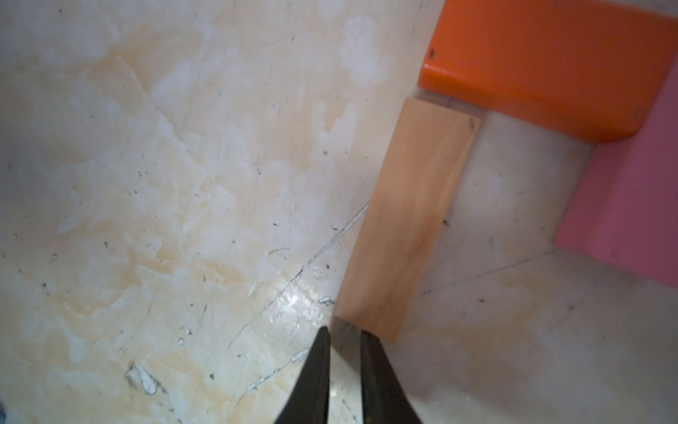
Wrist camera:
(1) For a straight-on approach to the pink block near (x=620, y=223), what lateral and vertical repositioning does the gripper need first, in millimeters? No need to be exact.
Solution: right by 78 millimeters, up by 55 millimeters
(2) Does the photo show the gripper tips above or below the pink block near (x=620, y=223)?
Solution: below
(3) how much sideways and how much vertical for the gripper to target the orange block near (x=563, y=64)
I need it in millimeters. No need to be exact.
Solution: right by 62 millimeters, up by 92 millimeters
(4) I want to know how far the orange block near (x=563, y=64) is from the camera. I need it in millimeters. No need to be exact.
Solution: 67 millimeters
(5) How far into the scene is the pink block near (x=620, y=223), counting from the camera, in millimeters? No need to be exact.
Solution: 66 millimeters
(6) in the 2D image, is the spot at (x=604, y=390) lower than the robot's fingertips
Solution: yes
